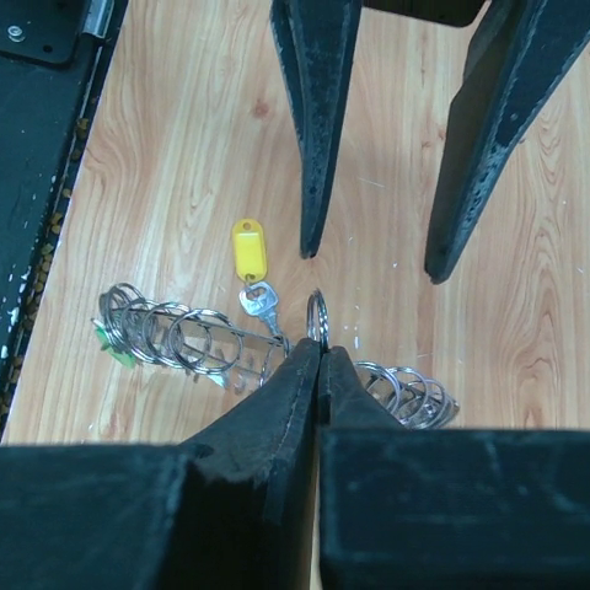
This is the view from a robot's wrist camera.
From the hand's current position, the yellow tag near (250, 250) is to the left.
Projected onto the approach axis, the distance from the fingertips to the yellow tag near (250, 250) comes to 18.4 centimetres.
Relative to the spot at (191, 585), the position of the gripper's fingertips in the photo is higher.
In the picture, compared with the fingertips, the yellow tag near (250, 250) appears higher.
